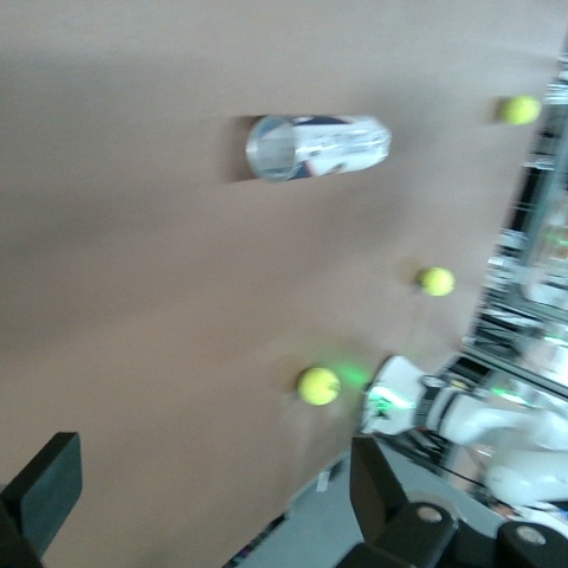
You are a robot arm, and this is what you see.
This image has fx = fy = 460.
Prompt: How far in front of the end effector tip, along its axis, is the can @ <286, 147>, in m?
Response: 0.386 meters

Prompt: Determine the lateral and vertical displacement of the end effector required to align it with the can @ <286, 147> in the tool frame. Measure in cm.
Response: 5.8 centimeters right, 19.4 centimeters up

